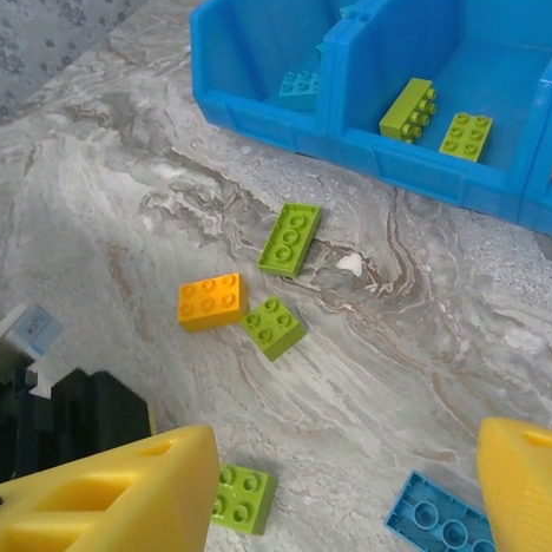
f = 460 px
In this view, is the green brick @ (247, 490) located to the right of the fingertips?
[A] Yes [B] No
B
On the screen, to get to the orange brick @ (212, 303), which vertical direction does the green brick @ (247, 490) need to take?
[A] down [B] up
B
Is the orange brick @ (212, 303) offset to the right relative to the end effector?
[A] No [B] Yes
A
